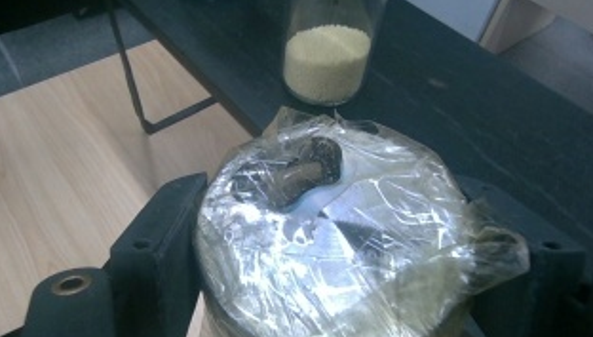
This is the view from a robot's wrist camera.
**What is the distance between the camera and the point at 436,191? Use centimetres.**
The point at 436,191 sits about 8.9 cm away.

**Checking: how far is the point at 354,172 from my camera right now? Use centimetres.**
That's 9.2 cm.

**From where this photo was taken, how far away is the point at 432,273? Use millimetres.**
The point at 432,273 sits about 77 mm away.

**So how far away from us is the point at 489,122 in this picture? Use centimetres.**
Roughly 32.6 cm.

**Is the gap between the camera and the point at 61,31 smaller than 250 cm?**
Yes.

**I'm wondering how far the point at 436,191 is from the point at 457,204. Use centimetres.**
approx 0.5 cm

